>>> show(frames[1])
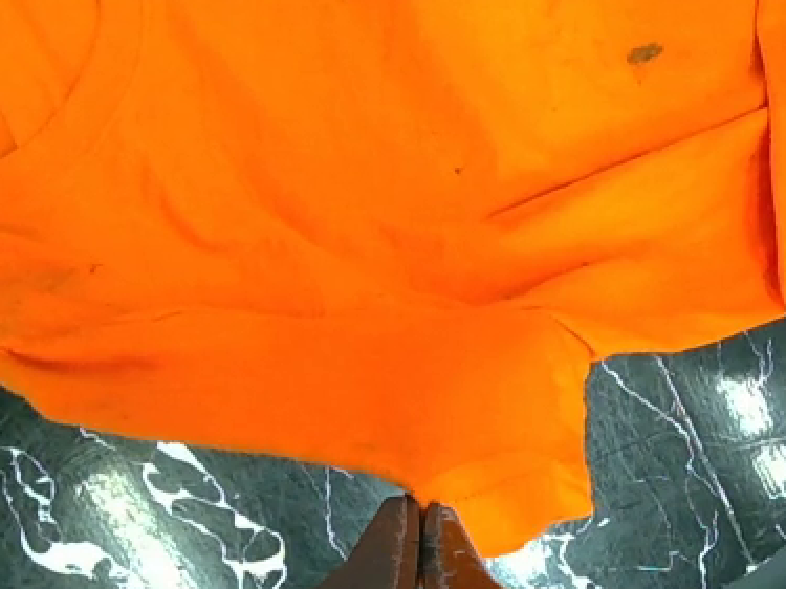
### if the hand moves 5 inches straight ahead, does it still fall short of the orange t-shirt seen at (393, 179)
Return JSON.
{"estimate": true}

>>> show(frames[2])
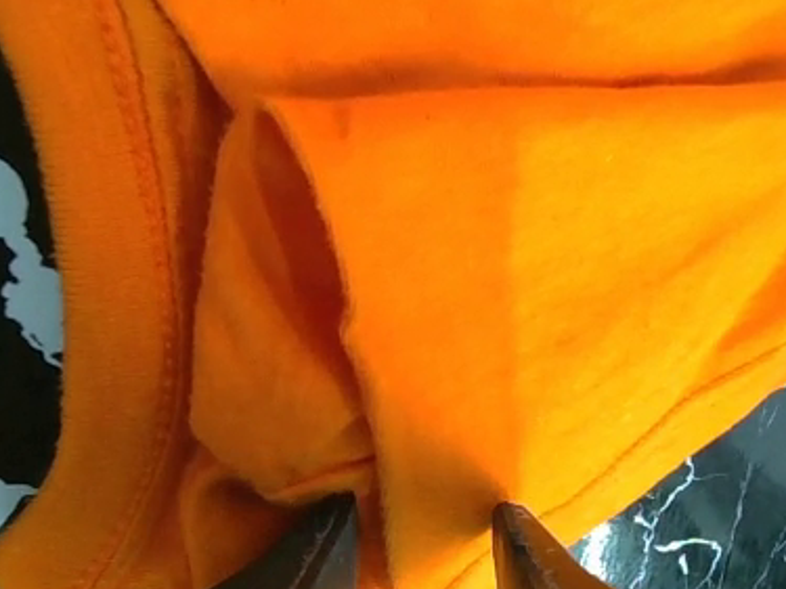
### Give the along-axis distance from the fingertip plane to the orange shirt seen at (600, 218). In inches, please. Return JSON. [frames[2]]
{"estimate_in": 1.2}

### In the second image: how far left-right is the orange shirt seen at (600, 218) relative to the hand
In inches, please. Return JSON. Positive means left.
{"left_in": -1.1}

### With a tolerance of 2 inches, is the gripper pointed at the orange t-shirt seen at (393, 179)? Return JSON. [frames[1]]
{"estimate": false}

